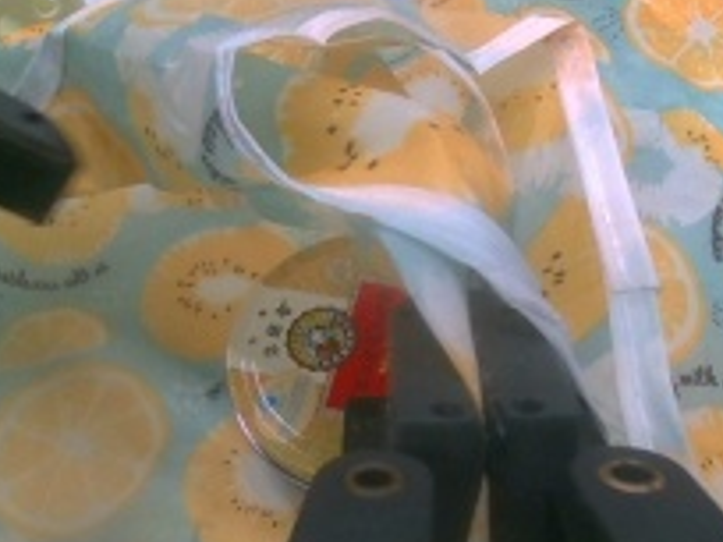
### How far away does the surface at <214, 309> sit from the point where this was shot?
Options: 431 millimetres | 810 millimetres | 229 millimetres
229 millimetres

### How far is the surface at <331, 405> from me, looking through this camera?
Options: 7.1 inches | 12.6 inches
7.1 inches

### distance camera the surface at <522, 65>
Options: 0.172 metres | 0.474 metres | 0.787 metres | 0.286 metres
0.172 metres

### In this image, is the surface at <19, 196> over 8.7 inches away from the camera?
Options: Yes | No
No

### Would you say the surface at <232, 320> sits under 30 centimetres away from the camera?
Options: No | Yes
Yes

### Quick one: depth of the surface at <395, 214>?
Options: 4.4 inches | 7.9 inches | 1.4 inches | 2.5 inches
4.4 inches

